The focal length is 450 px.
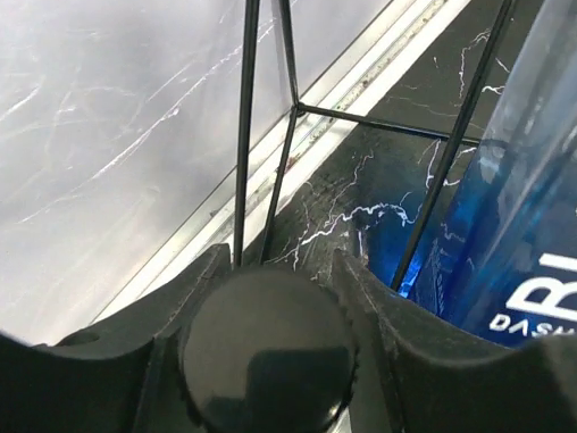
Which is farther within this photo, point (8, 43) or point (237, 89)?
point (237, 89)

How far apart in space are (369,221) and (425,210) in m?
0.127

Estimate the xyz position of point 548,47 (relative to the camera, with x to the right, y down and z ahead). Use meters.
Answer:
(0.078, -0.051, 0.131)

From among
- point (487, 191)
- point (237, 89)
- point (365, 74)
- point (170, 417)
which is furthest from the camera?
point (365, 74)

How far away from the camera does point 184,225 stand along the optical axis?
0.347 m

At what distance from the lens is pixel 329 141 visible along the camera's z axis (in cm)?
32.9

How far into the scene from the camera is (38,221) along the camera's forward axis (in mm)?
182

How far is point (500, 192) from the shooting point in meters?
0.152

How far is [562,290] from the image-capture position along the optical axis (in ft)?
0.503

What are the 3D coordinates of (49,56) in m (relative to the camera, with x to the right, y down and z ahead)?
(-0.066, -0.045, 0.121)

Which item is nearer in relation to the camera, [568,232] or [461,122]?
[568,232]

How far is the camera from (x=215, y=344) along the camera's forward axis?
9.0 cm

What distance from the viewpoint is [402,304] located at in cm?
9.6

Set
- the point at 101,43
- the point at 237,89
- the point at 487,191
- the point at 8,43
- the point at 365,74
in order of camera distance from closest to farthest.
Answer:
the point at 8,43
the point at 101,43
the point at 487,191
the point at 237,89
the point at 365,74

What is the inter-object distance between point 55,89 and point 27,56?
18 millimetres

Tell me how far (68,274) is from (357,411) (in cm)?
20.8

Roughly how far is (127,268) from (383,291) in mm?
271

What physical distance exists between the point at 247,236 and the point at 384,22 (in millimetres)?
198

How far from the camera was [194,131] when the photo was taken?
0.790ft

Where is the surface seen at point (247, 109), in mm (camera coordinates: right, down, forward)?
(-17, -44, 182)

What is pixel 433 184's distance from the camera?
191mm

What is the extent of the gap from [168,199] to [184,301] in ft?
0.669

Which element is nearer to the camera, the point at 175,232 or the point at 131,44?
the point at 131,44
